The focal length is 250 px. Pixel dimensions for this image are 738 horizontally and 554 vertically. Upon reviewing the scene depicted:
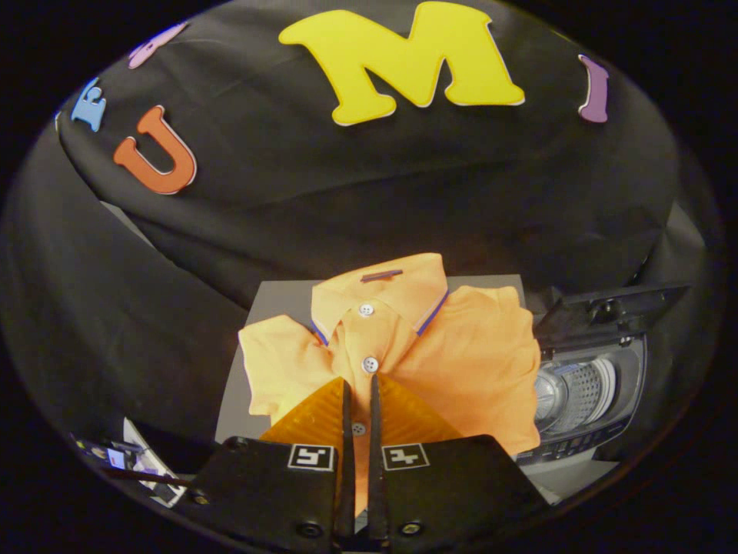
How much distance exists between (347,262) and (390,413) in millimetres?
776

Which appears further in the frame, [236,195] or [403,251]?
[403,251]

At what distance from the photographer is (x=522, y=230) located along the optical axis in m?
0.652

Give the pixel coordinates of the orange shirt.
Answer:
[473, 362]

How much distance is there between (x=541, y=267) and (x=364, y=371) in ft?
3.202

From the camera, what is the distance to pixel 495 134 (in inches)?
14.43

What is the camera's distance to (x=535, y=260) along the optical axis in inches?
30.91

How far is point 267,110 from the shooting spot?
1.145 ft

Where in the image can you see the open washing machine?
(583, 396)

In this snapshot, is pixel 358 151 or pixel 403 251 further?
pixel 403 251

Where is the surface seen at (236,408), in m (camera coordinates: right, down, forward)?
(-0.185, 0.210, 0.262)

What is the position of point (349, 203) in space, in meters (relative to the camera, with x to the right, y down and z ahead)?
(-0.049, -0.215, 0.607)

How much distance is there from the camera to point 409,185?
0.539m

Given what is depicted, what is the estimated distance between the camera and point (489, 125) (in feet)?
1.146

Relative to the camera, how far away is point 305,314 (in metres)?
0.326

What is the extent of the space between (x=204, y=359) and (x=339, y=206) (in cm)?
86.3

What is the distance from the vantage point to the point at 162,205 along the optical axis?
22.34 inches

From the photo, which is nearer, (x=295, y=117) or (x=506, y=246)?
(x=295, y=117)

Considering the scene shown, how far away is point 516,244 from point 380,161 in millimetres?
552
